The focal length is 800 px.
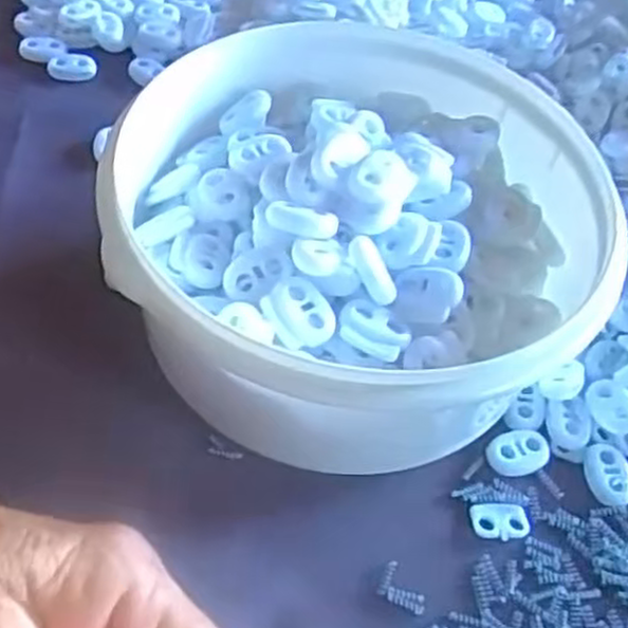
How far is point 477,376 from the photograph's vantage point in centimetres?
21.0

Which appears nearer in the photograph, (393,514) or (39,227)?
(393,514)

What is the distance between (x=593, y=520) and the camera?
0.883ft

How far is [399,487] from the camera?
0.268m

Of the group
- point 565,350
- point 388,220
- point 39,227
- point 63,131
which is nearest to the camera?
point 565,350

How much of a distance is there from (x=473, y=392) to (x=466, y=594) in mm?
77

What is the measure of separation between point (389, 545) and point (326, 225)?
10.3cm

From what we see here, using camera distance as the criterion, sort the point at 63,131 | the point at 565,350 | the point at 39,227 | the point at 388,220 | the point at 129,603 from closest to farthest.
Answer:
the point at 129,603 < the point at 565,350 < the point at 388,220 < the point at 39,227 < the point at 63,131

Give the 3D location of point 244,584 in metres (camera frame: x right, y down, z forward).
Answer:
(-0.021, 0.082, 0.244)

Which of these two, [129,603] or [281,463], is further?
[281,463]

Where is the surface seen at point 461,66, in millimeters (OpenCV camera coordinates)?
(55, -93, 297)

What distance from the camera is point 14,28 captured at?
1.290ft

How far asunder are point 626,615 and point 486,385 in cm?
9.9

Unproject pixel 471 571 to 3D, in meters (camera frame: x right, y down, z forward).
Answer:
(0.049, 0.081, 0.255)

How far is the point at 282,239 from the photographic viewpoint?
0.246 m

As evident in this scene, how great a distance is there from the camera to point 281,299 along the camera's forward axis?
23.4cm

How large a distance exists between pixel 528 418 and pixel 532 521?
0.037 m

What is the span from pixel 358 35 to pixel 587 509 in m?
0.189

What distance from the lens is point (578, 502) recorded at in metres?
0.274

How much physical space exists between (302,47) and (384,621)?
0.204m

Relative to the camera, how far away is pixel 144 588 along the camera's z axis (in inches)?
7.19

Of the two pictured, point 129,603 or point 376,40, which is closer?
point 129,603

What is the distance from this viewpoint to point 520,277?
0.891ft
